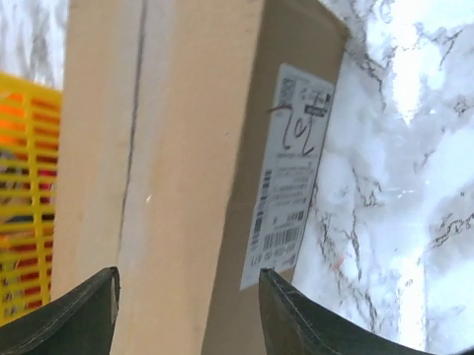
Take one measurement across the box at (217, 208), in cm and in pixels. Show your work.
Actual span ≈ 18.6 cm
Edges: (58, 198), (306, 215)
Span in the image = √((306 - 58)² + (215 - 198)²) = 249 px
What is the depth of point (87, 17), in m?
0.254
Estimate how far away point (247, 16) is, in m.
0.180
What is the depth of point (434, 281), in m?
0.236
